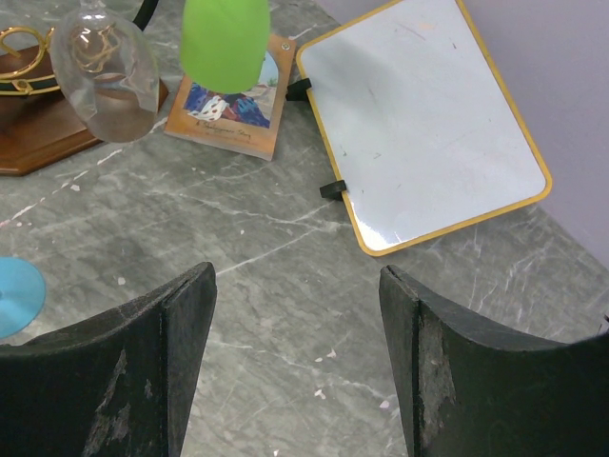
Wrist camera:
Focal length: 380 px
<question>Relative to my gripper, is the white board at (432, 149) on the left or the right?
A. right
B. left</question>
<answer>A. right</answer>
<question>Relative to my gripper, is the small picture book on the left or the right?
A. left
B. right</question>
<answer>A. left</answer>
<question>how far till the fingertips are even with the small picture book
A. 58.8 cm
B. 15.9 cm
C. 30.5 cm</question>
<answer>C. 30.5 cm</answer>
